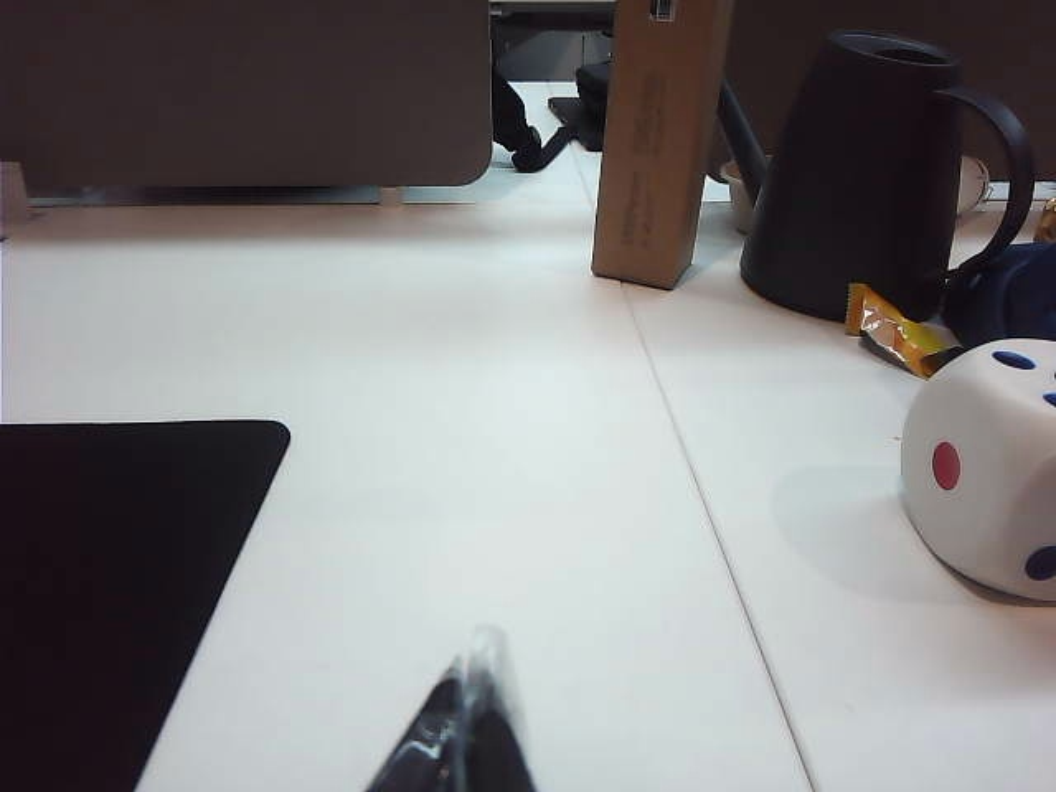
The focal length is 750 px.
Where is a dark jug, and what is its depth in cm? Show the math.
Location: (855, 207)
Endpoints: (876, 35), (876, 289)
Span in the image = 289 − 35 = 254 px
Actual span ≈ 16.3 cm
Distance = focal length × actual span / span in the image = 750 × 16.3 / 254 = 48.1 cm
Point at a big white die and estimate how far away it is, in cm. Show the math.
Location: (980, 424)
Endpoints: (978, 348), (978, 579)
Span in the image = 579 − 348 = 231 px
Actual span ≈ 9.2 cm
Distance = focal length × actual span / span in the image = 750 × 9.2 / 231 = 29.9 cm
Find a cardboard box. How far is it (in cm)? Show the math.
Location: (669, 56)
Endpoints: (606, 130), (708, 146)
Span in the image = √((708 − 606)² + (146 − 130)²) = 103 px
Actual span ≈ 7.2 cm
Distance = focal length × actual span / span in the image = 750 × 7.2 / 103 = 52.4 cm
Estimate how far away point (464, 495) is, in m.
0.355
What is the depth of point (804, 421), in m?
0.415
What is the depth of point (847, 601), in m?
0.300
